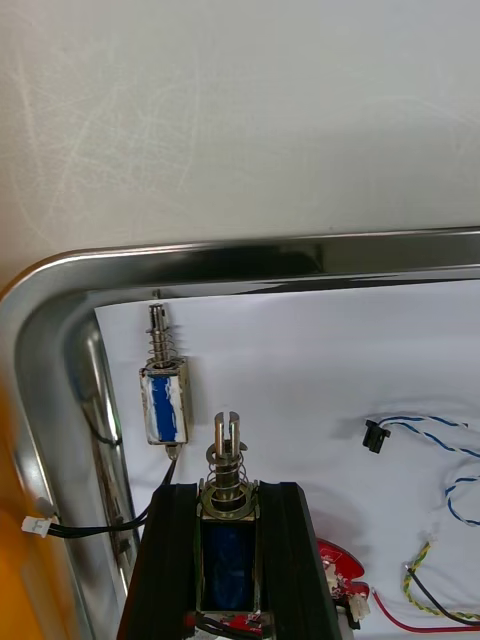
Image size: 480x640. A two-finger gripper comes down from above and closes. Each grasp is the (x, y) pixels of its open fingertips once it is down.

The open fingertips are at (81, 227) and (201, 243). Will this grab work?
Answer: No

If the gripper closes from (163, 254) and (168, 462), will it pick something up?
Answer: No

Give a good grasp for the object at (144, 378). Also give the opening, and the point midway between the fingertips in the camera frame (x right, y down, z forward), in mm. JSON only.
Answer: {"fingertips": [[114, 369], [218, 366]], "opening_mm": 39, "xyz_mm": [-24, 22, 149]}

